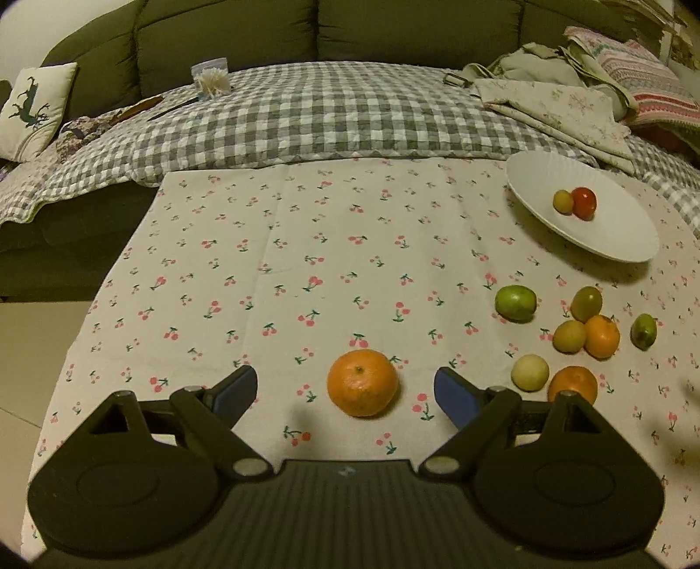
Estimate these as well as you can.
Operator: Calculate the distance from the lone orange seen at (362, 382) to the grey checked quilt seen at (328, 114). Report lengths in cm.
Robot: 36.4 centimetres
Operator: How wide is the lone orange where the fingers would close on it (cm)?
Robot: 4.2 centimetres
Operator: Where along the depth axis is the lone orange, counting from the camera (cm)?
Robot: 17.7 centimetres
Operator: i need the depth for the grey checked quilt
Report lengths in cm.
Robot: 39.3 centimetres
